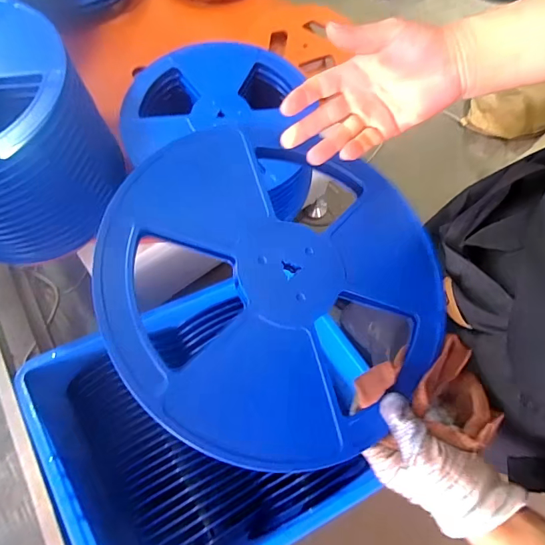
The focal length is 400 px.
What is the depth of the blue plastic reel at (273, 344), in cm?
36.1
